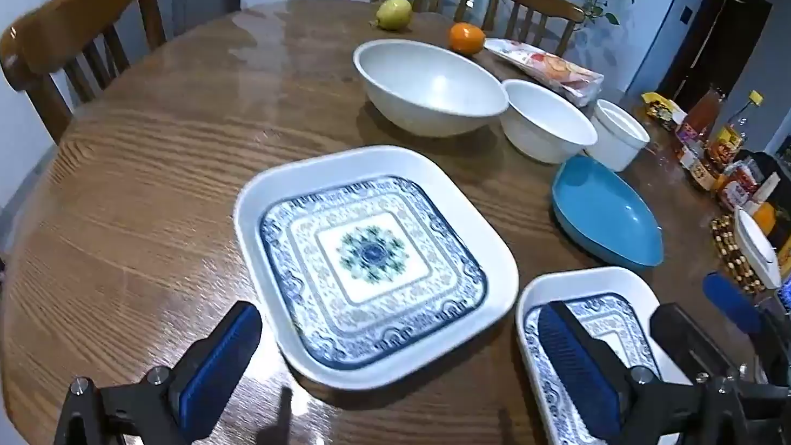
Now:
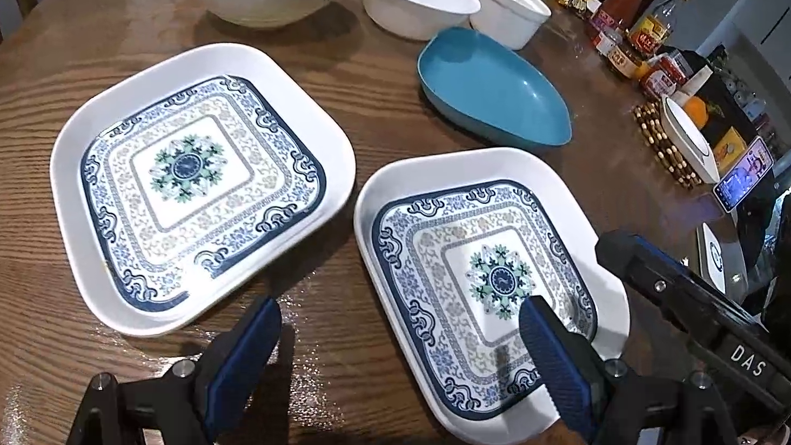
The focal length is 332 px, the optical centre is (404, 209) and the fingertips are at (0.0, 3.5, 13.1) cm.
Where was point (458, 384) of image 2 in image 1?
out of view
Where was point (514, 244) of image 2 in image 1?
[615, 345]
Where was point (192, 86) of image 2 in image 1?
[368, 179]
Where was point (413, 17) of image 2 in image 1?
[546, 144]
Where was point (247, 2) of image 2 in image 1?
[422, 115]
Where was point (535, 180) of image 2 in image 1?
[634, 294]
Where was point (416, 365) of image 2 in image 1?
[548, 432]
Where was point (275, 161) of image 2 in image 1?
[449, 263]
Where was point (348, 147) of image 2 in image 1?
[512, 261]
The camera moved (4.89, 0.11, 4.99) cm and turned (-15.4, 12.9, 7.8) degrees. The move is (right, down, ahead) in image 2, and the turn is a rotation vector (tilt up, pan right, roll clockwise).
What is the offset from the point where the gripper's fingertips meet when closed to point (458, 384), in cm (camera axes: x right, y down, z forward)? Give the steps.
Match in image 1: out of view, so can't triangulate
Estimated depth ≈ 13.5 cm
Right of the camera ≈ 2.5 cm
Down from the camera ≈ 8.0 cm
From the fingertips = (right, down, depth) - fingertips = (2.5, 8.0, 13.5) - (0.0, 3.5, 13.1) = (2.5, 4.5, 0.4) cm
Is that point where the fingertips would close? no
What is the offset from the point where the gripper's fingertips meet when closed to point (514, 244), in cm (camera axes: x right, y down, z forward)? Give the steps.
Match in image 1: (615, 345)
Lens distortion: too large to triangulate
Estimated depth ≈ 18.8 cm
Right of the camera ≈ 6.5 cm
Down from the camera ≈ 2.1 cm
From the fingertips = (right, down, depth) - fingertips = (6.5, 2.1, 18.8) - (0.0, 3.5, 13.1) = (6.5, -1.4, 5.7) cm
Is that point where the fingertips would close? no
